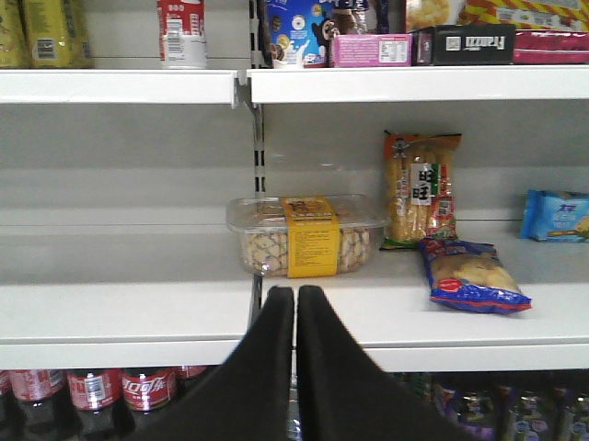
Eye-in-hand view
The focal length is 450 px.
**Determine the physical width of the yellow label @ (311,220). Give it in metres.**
It's about 0.07 m across.

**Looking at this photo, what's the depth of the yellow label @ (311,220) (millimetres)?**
Somewhere near 639 mm.

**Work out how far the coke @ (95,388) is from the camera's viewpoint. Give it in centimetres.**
68 cm from the camera.

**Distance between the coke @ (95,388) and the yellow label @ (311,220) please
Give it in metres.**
My estimate is 0.40 m.

